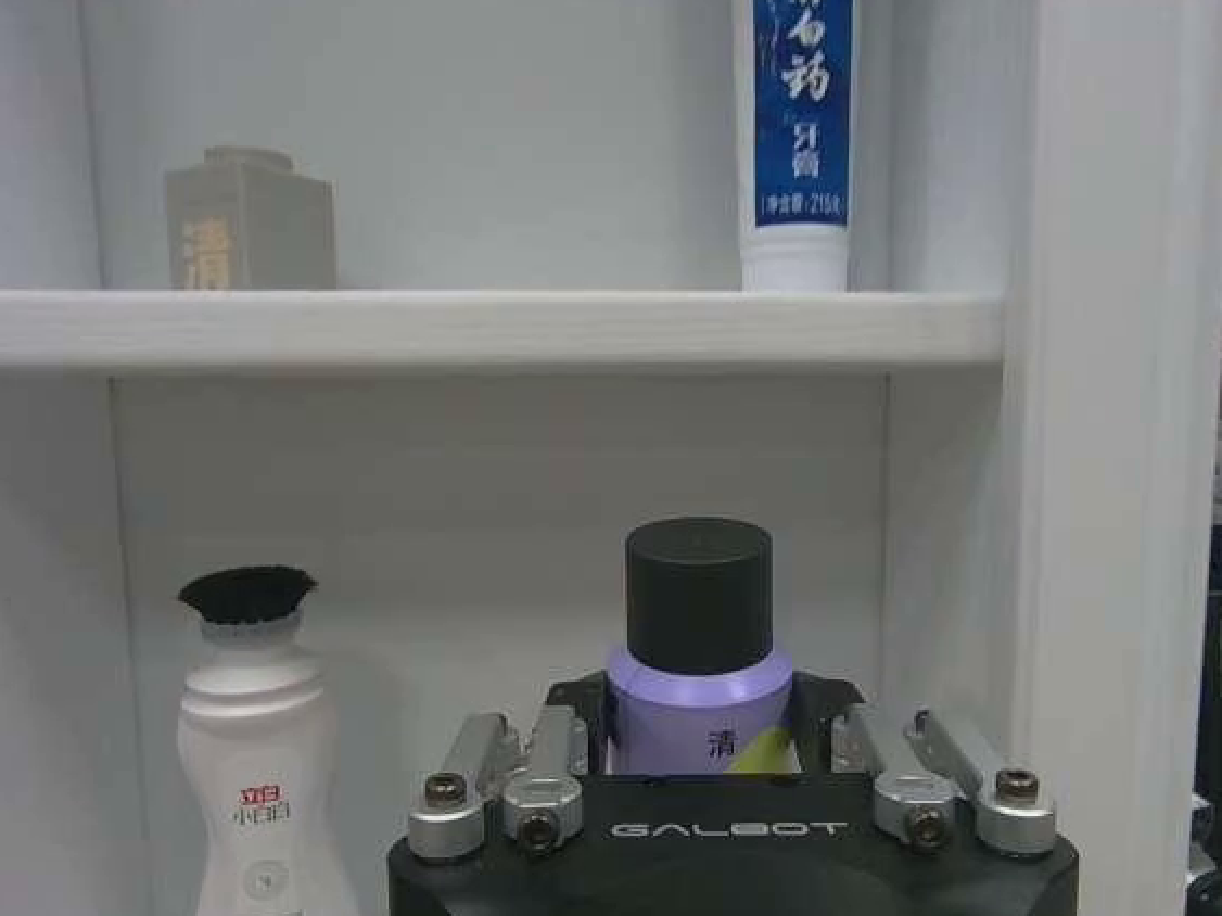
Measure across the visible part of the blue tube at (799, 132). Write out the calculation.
Actual size ≈ 3.2 cm
Edges: (739, 132), (849, 132)
Size in pixels = 849 − 739 = 110 px
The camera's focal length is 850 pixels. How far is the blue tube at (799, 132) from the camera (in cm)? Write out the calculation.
Depth = focal length × actual size ÷ size in pixels = 850 × 3.2 ÷ 110 = 24.7 cm
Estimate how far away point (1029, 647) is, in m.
0.198
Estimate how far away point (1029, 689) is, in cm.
19.9
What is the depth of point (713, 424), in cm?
30.2
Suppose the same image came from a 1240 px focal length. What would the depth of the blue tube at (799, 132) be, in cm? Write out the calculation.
Depth = focal length × actual size ÷ size in pixels = 1240 × 3.2 ÷ 110 = 36.1 cm
